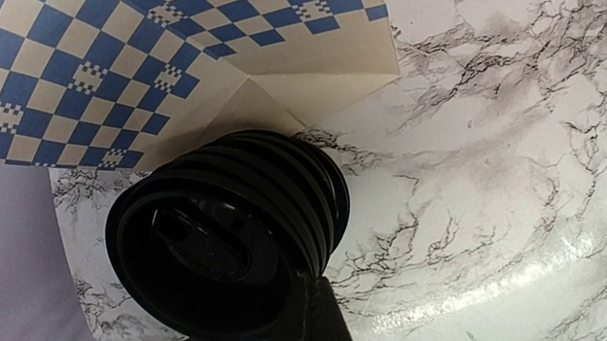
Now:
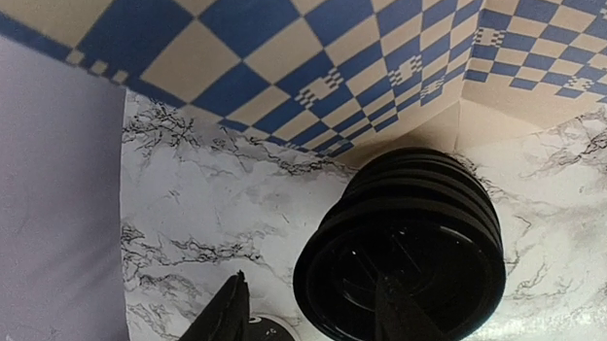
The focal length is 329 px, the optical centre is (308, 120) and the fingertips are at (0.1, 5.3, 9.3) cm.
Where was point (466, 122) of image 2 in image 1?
[285, 96]
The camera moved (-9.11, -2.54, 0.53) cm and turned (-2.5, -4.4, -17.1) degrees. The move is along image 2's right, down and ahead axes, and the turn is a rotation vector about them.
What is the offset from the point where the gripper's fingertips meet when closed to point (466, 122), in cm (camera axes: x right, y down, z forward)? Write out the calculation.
Match in image 1: (285, 96)
Lens distortion: too large to triangulate
Depth ~ 19.2 cm
Right of the camera ~ 10.0 cm
Down from the camera ~ 0.2 cm
From the fingertips = (right, down, depth) - fingertips = (10.0, 0.2, 19.2) - (0.1, 5.3, 9.3) = (9.9, -5.1, 9.9) cm
Between the fingers? no
